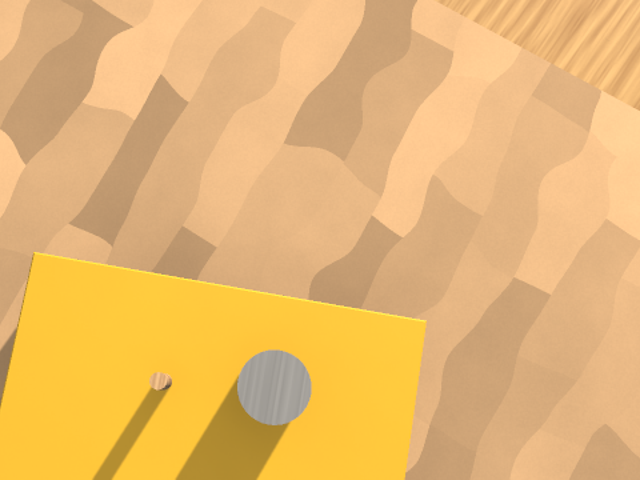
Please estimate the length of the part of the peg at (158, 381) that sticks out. 2 cm
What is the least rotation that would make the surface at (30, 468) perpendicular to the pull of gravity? 0°
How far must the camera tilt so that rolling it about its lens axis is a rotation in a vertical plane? 79°
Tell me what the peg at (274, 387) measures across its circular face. 2 cm
